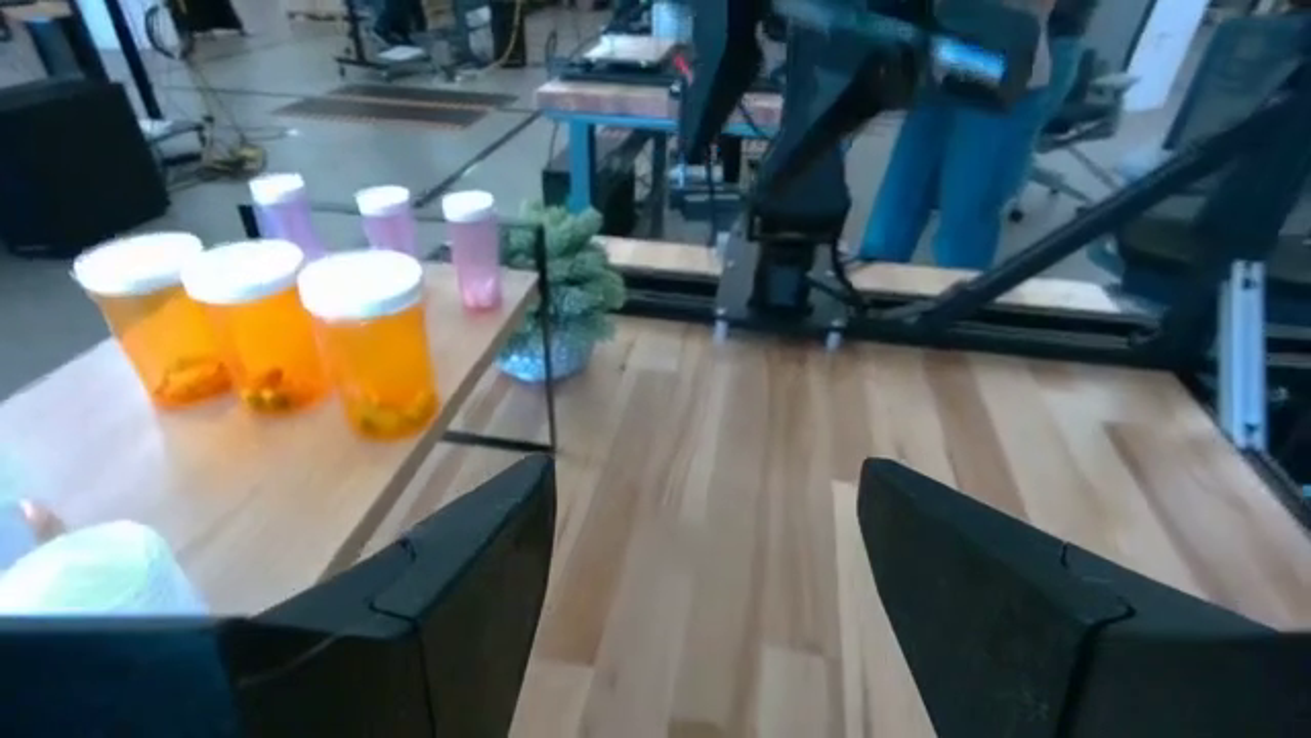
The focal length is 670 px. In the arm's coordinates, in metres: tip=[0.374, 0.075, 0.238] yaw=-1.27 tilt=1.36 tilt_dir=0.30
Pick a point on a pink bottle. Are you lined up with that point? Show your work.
Pink bottle: at (466, 206)
Where the gripper would land if it went straight down: below the picture
Gap right in the picture ≈ -0.115 m
Gap up in the picture ≈ 0.264 m
Picture right, in the arm's axes = (cos(yaw), sin(yaw)) = (cos(-1.27), sin(-1.27)) = (0.296, -0.955)
Picture up, in the arm's axes = (-sin(yaw), cos(yaw)) = (0.955, 0.296)
Move = gap right × picture right + gap up × picture up = -0.115 × (0.296, -0.955) + 0.264 × (0.955, 0.296) = (0.218, 0.188) m
Goal = tip + move = (0.374, 0.075) + (0.218, 0.188) = (0.592, 0.263) m
Length of the move = √(0.218² + 0.188²) = 0.288 m
Lined up (within 0.02 m)? 0.288 ≥ 0.02, so no
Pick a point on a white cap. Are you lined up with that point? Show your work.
White cap: at (361, 285)
Where the gripper would land if it went straight down: below the picture
Gap right in the picture ≈ -0.127 m
Gap up in the picture ≈ 0.152 m
Picture right, in the arm's axes = (cos(yaw), sin(yaw)) = (cos(-1.27), sin(-1.27)) = (0.296, -0.955)
Picture up, in the arm's axes = (-sin(yaw), cos(yaw)) = (0.955, 0.296)
Move = gap right × picture right + gap up × picture up = -0.127 × (0.296, -0.955) + 0.152 × (0.955, 0.296) = (0.108, 0.166) m
Goal = tip + move = (0.374, 0.075) + (0.108, 0.166) = (0.482, 0.241) m
Length of the move = √(0.108² + 0.166²) = 0.198 m
Lined up (within 0.02 m)? 0.198 ≥ 0.02, so no
